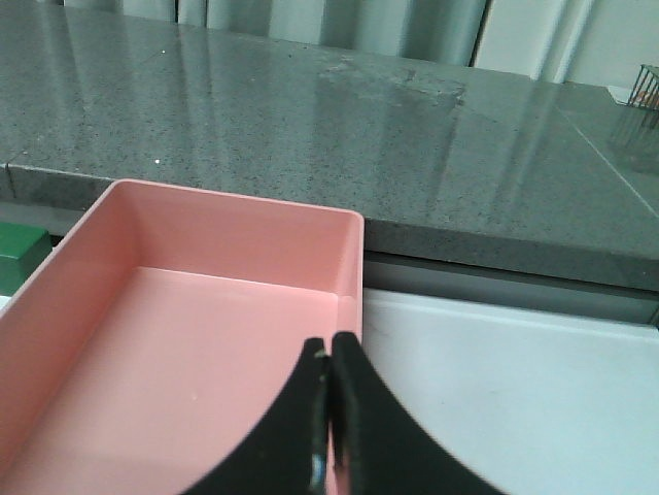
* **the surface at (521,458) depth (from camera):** 40.8 centimetres.
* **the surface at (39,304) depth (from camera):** 36.5 centimetres.
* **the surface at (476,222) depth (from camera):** 51.8 centimetres.
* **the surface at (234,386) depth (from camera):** 42.1 centimetres.
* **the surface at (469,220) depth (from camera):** 52.0 centimetres.
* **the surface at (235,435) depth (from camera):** 38.5 centimetres.
